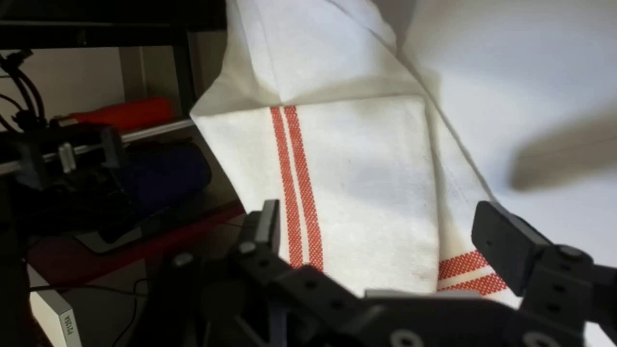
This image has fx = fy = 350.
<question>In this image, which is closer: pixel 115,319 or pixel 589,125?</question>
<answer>Pixel 589,125</answer>
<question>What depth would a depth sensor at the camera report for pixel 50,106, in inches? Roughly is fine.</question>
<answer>~62 inches</answer>
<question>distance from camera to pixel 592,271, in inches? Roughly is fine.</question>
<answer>~4 inches</answer>
